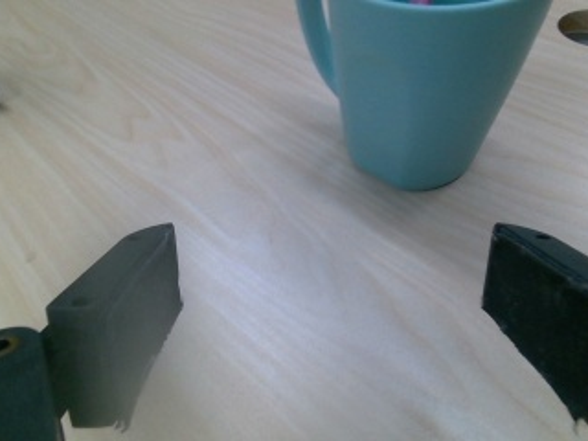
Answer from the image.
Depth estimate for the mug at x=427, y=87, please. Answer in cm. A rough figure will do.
15cm
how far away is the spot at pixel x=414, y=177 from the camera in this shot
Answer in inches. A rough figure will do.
8in
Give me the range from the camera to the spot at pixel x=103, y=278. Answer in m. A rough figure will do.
0.07m
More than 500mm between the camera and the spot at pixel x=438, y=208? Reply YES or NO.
NO
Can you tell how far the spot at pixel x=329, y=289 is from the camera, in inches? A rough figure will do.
7in
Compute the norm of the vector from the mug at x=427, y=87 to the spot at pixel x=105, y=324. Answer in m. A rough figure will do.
0.14m
